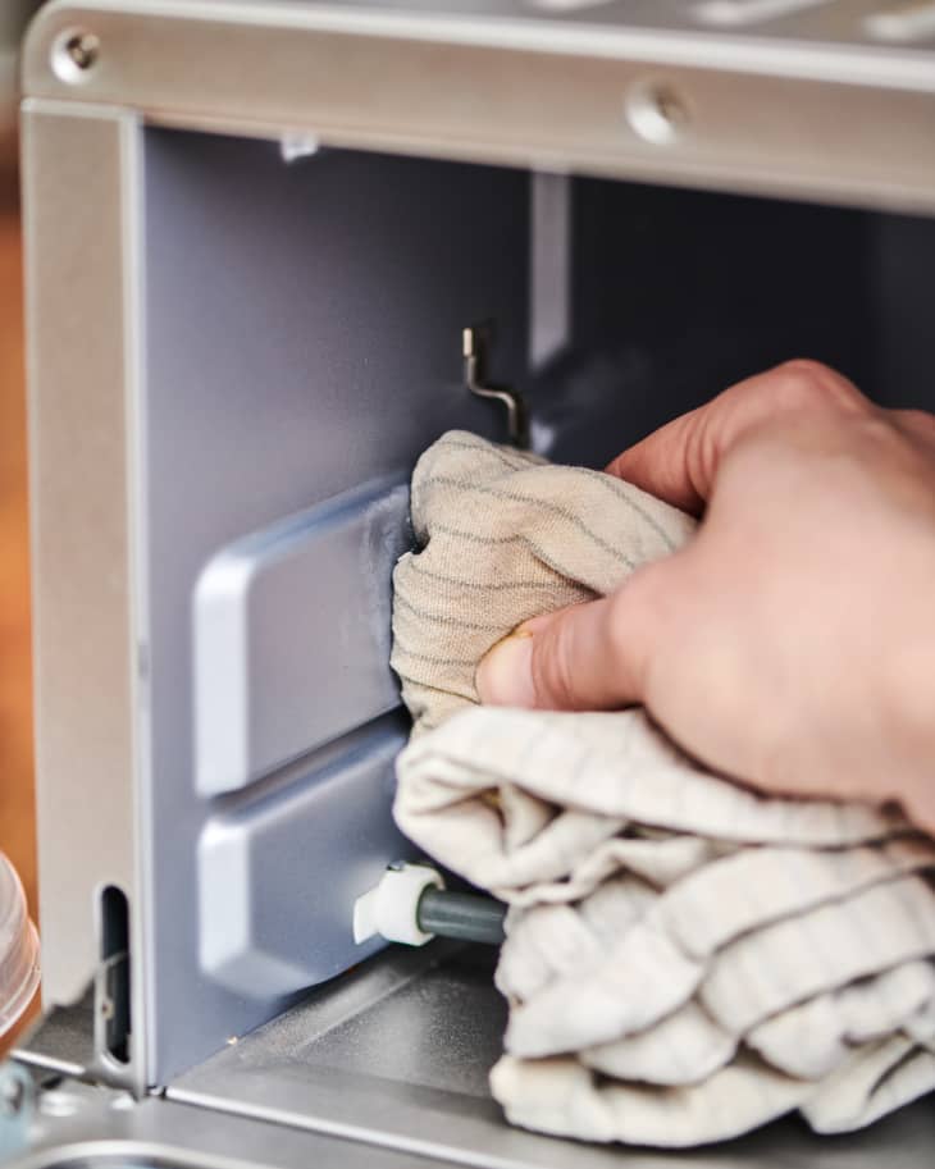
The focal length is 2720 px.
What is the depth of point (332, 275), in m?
0.555
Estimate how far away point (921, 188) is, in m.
0.436
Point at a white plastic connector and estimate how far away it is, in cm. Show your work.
Location: (396, 905)
Opposite edges: (359, 944), (430, 867)
Size in pixels = sqrt((430 - 359)^2 + (944 - 867)^2) = 105 px
Real size ≈ 2.3 cm
Distance from the camera = focal length * real size / size in pixels = 2720 * 2.3 / 105 = 59.6 cm
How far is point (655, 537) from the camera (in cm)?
55.9
